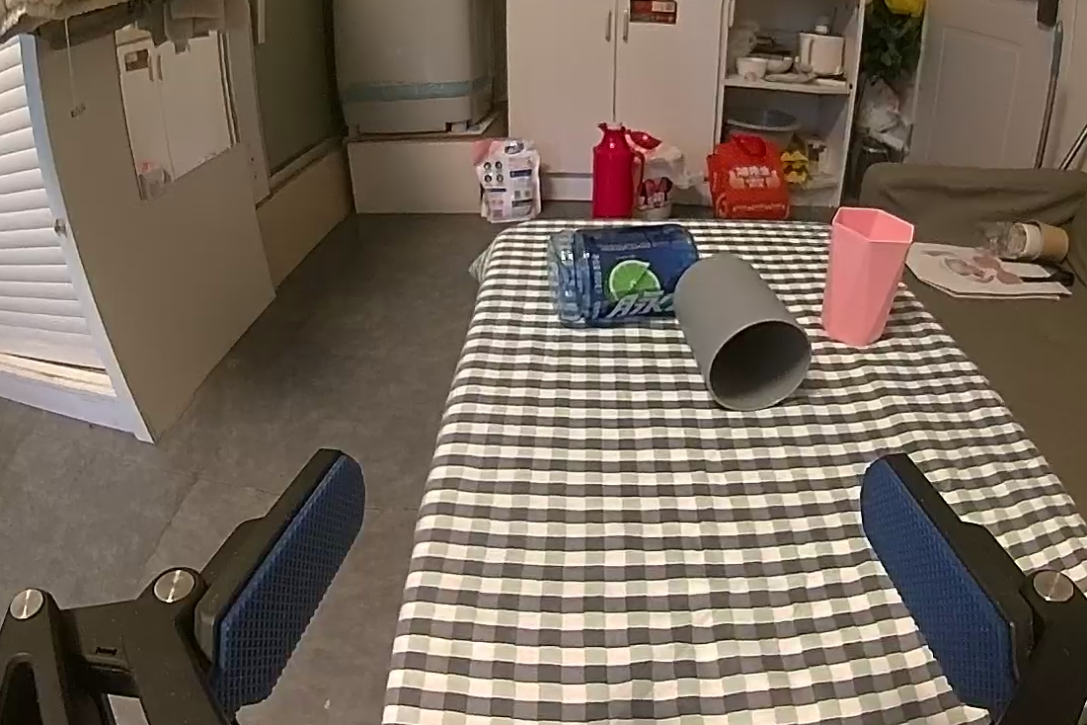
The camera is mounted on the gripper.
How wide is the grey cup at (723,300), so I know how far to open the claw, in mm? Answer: 66 mm.
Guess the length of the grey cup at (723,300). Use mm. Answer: 112 mm.
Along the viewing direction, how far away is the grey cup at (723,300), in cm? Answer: 39 cm.
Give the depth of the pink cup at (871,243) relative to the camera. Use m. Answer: 0.41 m.
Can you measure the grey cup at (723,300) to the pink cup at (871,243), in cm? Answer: 12 cm.
